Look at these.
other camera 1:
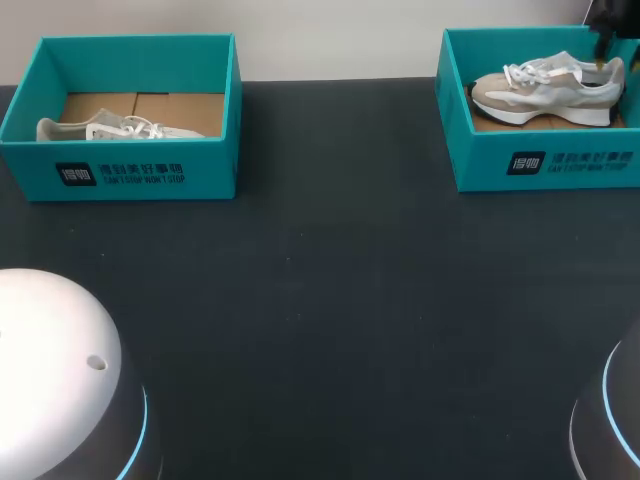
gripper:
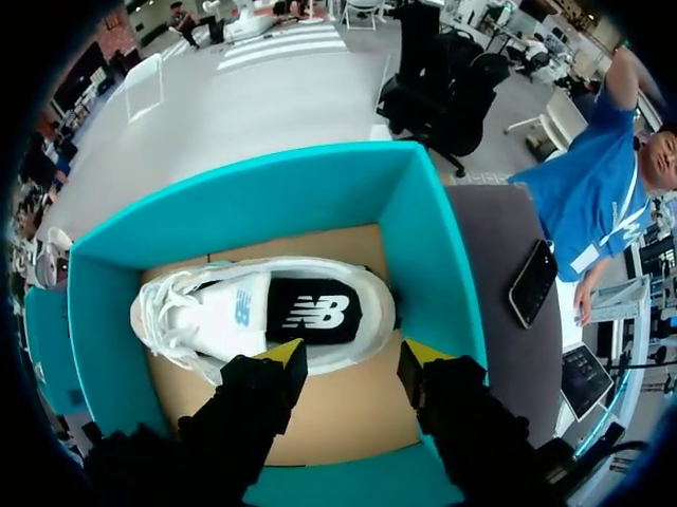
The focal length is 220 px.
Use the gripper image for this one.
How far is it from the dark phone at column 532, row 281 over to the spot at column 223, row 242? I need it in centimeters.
About 42.2 centimetres.
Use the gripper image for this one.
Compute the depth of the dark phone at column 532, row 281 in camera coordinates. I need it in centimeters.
About 26.1 centimetres.
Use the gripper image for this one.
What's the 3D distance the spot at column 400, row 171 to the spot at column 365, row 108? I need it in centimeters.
About 89.9 centimetres.
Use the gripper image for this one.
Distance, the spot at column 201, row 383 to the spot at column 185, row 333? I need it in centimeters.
About 12.8 centimetres.
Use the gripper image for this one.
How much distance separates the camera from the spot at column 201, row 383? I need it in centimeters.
About 19.4 centimetres.
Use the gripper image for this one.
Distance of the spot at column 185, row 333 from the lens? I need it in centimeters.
About 13.0 centimetres.
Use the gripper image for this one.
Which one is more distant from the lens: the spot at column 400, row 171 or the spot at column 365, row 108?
The spot at column 365, row 108.
